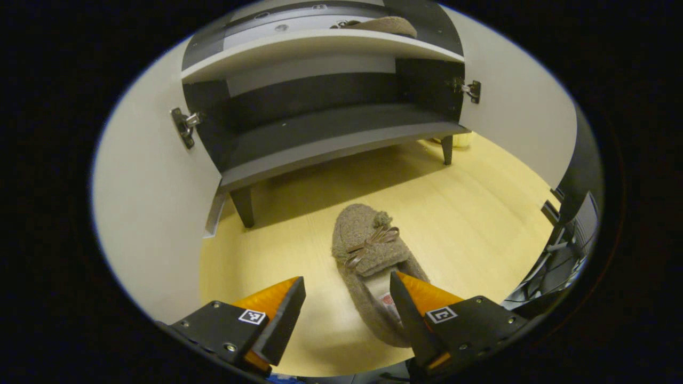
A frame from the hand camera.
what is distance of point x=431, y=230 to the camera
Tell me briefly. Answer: From where the picture was taken, point x=431, y=230 is about 230 millimetres away.
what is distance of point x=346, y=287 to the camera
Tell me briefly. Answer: From where the picture was taken, point x=346, y=287 is about 188 millimetres away.
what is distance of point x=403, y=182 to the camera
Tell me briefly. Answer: From where the picture was taken, point x=403, y=182 is about 320 millimetres away.
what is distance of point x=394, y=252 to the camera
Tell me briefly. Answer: From where the picture was taken, point x=394, y=252 is about 159 millimetres away.
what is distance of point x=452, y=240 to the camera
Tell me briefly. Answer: From where the picture was taken, point x=452, y=240 is about 209 millimetres away.
